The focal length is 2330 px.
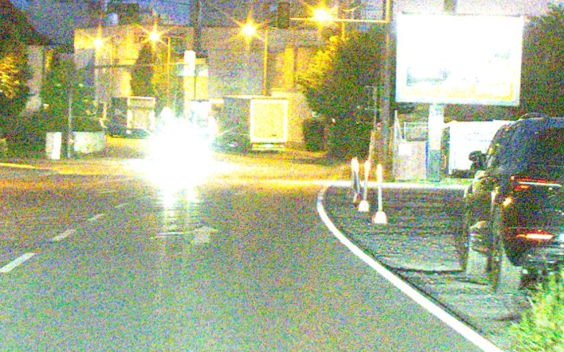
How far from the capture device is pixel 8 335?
15.8 m

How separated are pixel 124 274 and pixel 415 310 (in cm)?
432

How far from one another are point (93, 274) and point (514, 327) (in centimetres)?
566

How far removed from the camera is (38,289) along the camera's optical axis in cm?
1996

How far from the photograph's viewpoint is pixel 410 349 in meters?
15.6

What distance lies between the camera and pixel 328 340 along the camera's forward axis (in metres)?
16.1

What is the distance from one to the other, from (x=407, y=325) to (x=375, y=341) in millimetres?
1198

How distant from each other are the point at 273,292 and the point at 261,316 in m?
2.69

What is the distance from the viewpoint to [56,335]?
52.4 feet

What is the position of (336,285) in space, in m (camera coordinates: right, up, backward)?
(0.50, -0.99, -21.43)

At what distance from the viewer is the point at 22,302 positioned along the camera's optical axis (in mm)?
18612

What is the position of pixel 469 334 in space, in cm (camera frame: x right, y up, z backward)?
(132, -112, -1667)

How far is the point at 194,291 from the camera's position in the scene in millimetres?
20293

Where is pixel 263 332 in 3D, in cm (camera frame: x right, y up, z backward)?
(-13, -109, -1640)

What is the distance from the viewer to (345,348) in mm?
15577

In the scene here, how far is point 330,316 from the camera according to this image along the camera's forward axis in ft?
59.9
